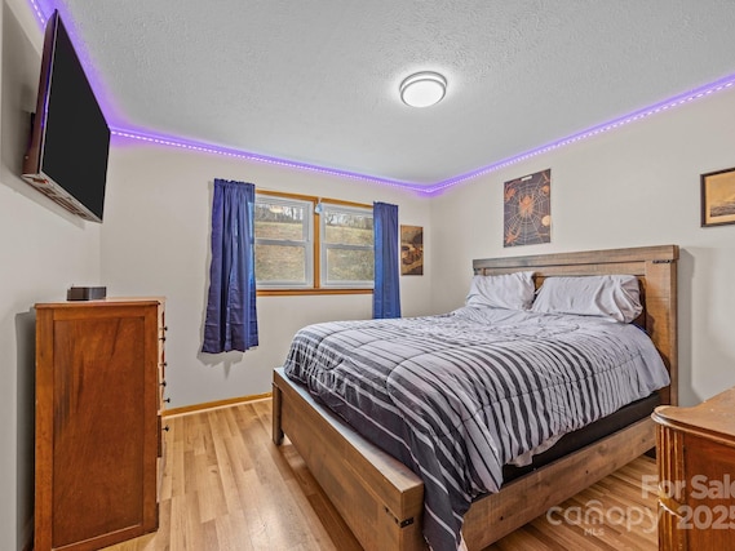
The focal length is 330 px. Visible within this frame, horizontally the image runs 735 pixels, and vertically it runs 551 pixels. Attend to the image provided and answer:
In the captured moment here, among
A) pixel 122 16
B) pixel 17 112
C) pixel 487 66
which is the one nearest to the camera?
pixel 17 112

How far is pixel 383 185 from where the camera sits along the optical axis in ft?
13.4

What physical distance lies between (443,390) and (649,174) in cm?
248

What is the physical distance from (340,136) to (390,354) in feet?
6.74

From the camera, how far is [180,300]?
115 inches

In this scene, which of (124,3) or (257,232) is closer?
(124,3)

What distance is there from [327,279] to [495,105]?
2313mm

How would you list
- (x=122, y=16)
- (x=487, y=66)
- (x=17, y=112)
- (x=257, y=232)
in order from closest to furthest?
1. (x=17, y=112)
2. (x=122, y=16)
3. (x=487, y=66)
4. (x=257, y=232)

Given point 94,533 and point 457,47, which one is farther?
point 457,47

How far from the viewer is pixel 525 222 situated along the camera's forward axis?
10.8 feet

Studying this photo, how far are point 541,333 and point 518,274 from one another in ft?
3.97

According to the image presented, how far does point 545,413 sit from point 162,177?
3274 millimetres

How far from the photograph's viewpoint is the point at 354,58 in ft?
6.03

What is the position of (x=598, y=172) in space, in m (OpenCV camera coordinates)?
(1.91, -0.86, 2.76)

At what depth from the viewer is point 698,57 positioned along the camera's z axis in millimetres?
1871

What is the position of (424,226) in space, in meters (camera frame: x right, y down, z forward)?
(0.76, -0.66, 4.44)

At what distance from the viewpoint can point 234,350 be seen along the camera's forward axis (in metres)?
3.06

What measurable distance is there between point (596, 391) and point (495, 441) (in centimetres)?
80

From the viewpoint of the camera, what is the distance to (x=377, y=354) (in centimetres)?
158

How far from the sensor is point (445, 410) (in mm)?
1182

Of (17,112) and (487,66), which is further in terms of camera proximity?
(487,66)

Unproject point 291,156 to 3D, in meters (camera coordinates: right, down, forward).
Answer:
(-0.76, -1.19, 3.28)

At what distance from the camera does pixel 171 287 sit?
287 centimetres
